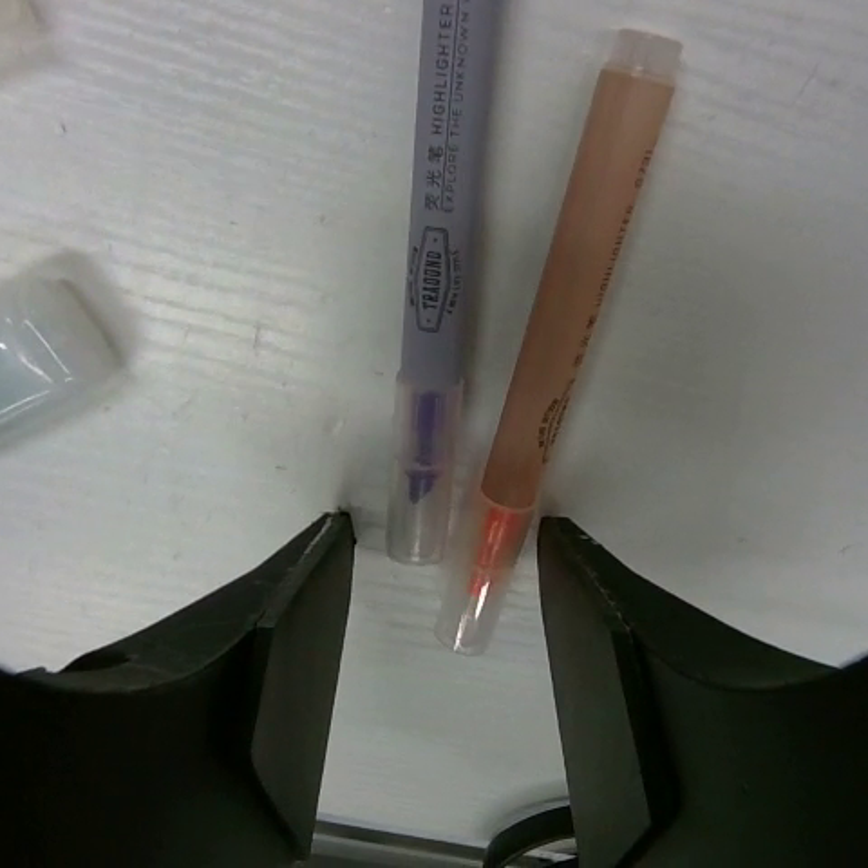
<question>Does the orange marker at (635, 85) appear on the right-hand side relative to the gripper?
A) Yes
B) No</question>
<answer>A</answer>
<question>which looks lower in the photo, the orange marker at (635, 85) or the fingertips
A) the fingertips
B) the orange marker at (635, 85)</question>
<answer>A</answer>
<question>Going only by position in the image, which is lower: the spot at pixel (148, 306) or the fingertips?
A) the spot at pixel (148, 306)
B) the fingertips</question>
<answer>B</answer>
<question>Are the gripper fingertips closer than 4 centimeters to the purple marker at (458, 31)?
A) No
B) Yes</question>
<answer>A</answer>
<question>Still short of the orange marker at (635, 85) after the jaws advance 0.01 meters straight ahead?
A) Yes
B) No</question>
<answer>A</answer>
